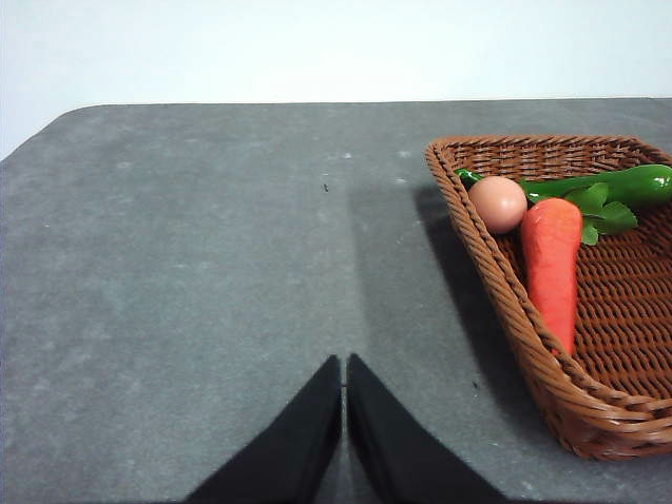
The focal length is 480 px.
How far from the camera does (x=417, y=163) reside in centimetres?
52.7

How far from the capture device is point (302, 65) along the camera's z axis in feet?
2.26

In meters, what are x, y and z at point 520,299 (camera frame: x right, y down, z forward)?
(0.090, 0.023, 0.233)

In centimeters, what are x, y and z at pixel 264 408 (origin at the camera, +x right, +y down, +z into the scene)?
(-3.8, 8.3, 25.6)

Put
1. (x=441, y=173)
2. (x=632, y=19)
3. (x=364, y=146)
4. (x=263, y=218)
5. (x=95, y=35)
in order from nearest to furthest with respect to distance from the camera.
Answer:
(x=441, y=173) < (x=263, y=218) < (x=364, y=146) < (x=95, y=35) < (x=632, y=19)

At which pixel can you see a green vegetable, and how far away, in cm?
(620,188), 36.0 cm

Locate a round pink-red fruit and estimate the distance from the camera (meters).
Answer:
(497,202), 0.351 meters

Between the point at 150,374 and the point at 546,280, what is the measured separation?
236 mm

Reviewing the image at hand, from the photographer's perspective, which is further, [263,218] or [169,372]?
[263,218]

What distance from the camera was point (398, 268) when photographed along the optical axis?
1.192 ft

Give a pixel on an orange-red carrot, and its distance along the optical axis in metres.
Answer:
(552, 268), 0.289 metres

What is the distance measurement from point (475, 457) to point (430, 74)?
0.60 metres

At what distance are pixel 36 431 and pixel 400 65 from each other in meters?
0.63

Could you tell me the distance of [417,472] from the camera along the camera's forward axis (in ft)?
0.23

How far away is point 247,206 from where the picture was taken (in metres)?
0.44

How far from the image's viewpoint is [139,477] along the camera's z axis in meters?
0.22

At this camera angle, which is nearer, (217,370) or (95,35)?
(217,370)

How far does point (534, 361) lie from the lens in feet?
0.67

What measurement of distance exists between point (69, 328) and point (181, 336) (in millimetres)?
73

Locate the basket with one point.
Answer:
(495, 272)

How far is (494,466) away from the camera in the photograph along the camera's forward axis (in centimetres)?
22.8
